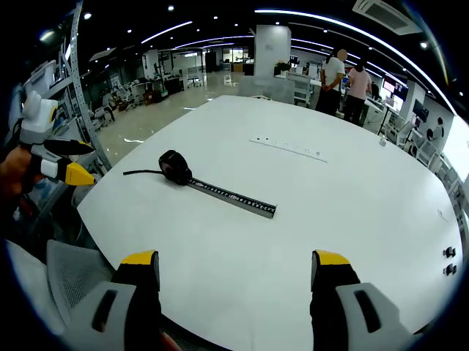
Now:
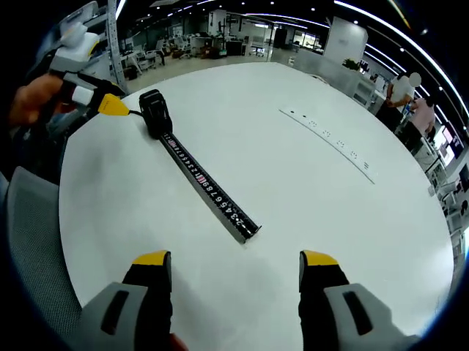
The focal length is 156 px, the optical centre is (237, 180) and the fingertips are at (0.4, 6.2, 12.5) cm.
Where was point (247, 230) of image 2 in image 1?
[272, 210]
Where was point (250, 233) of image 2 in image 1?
[273, 211]
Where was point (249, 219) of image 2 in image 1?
[269, 204]
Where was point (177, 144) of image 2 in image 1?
[204, 184]
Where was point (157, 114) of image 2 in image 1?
[176, 168]
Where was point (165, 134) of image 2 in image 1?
[189, 180]
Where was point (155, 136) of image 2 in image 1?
[182, 183]
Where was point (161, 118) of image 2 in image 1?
[182, 170]
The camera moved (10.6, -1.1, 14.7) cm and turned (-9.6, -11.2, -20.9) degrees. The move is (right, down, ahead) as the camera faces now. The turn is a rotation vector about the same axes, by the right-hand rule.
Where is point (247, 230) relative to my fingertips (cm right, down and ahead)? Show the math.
In image 1: (272, 210)
Lens distortion: small
With the camera's turn undone = (272, 210) rotated by (9.6, 11.2, 20.9) degrees = (295, 201)
Parallax in x = 295 − 247 = 48 px
Pixels from centre = 295 − 237 = 58 px
Depth = (focal length × move right − pixels from centre × move ahead) / parallax = (156 × 10.6 − 58 × 14.7) / 48 = (1653.6 − 852.6) / 48 = 801 / 48 = 16.7 cm
Right of the camera ≈ 1.1 cm
Down from the camera ≈ 5.5 cm
From the fingertips = (right, down, depth) − fingertips = (1.1, 5.5, 16.7) − (0.4, 6.2, 12.5) = (0.7, -0.7, 4.2) cm
Between the fingers? no
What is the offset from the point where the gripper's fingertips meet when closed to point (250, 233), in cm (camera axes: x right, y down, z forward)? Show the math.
In image 1: (273, 211)
Lens distortion: small
With the camera's turn undone = (273, 211) rotated by (9.6, 11.2, 20.9) degrees = (295, 203)
Parallax in x = 295 − 250 = 45 px
Pixels from centre = 295 − 237 = 58 px
Depth = (focal length × move right − pixels from centre × move ahead) / parallax = (156 × 10.6 − 58 × 14.7) / 45 = (1653.6 − 852.6) / 45 = 801 / 45 = 17.8 cm
Right of the camera ≈ 1.5 cm
Down from the camera ≈ 6.3 cm
From the fingertips = (right, down, depth) − fingertips = (1.5, 6.3, 17.8) − (0.4, 6.2, 12.5) = (1.1, 0.1, 5.3) cm
Between the fingers? no
